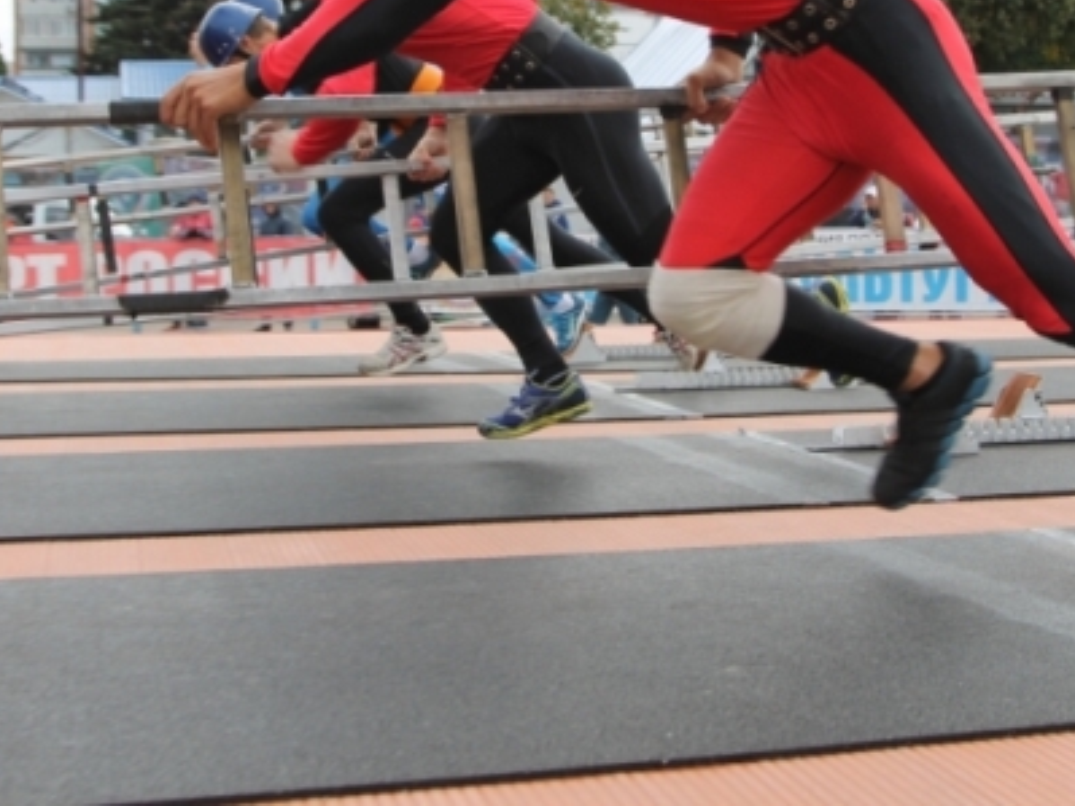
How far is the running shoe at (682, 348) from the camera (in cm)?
828.9
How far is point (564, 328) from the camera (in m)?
9.531
